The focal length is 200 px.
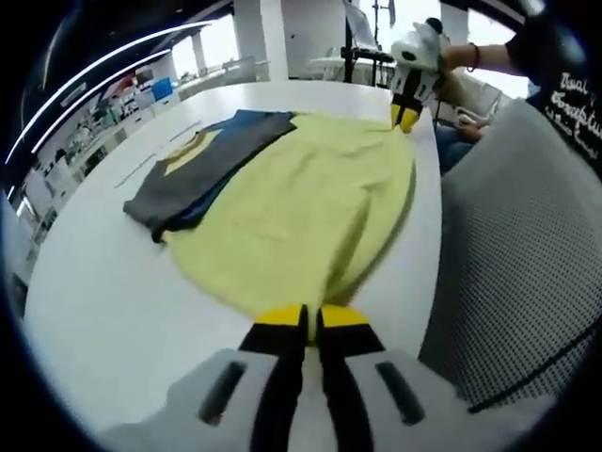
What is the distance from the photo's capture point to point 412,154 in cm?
25.4

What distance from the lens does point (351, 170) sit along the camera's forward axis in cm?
22.9

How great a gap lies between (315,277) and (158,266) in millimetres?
170

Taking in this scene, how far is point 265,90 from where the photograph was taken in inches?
23.09

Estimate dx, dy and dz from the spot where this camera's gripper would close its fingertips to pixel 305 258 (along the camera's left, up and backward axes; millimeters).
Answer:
(0, 21, -31)

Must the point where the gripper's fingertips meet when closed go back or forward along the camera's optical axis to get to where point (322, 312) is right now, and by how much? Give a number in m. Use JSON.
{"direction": "back", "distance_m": 0.019}

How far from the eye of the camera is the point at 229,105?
0.51 m

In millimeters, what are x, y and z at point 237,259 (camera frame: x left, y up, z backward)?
(62, -34, -164)

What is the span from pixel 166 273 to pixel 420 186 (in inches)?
11.99

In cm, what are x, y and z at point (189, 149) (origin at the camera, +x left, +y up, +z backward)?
(23.4, 14.1, -32.1)

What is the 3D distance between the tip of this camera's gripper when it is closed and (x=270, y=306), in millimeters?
29

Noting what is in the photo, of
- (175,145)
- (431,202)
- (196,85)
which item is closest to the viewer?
(431,202)

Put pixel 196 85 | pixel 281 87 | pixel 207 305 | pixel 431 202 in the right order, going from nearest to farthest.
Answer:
1. pixel 207 305
2. pixel 431 202
3. pixel 281 87
4. pixel 196 85

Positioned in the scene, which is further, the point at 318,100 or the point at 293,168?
the point at 318,100

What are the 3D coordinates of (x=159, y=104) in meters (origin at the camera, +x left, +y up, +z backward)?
(1.733, 1.354, -1.502)

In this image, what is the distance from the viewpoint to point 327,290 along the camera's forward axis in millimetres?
138

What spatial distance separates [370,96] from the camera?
47.4 centimetres

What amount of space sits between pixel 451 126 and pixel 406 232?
169.5 centimetres

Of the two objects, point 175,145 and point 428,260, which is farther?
point 175,145

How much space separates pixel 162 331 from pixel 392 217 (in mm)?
244

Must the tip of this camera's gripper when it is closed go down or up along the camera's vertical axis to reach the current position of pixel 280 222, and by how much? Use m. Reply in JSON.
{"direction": "up", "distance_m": 0.049}

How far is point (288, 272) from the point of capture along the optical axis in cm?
15.0

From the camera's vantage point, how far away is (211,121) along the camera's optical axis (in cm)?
43.0

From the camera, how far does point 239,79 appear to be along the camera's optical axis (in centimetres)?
215.8

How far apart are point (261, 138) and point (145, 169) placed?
0.931 ft

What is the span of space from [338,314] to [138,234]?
0.881 feet

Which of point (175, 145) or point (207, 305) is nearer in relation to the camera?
point (207, 305)
